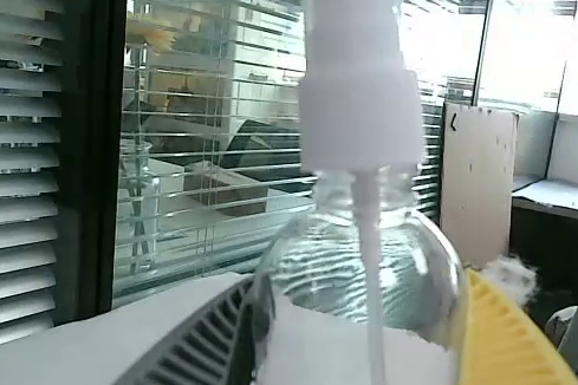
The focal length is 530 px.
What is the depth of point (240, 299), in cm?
11.1
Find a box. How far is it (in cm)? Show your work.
Position in the image: (222, 186)
Endpoints: (217, 210), (232, 171)
Size in the image = √((232 − 217)² + (210 − 171)²) = 42 px
Physical size ≈ 5.8 cm
Distance = focal length × physical size ÷ size in the image = 530 × 5.8 ÷ 42 = 73.2 cm
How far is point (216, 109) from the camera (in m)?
0.711
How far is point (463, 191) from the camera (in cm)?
132.5
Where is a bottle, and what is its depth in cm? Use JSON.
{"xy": [356, 379], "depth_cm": 9.7}
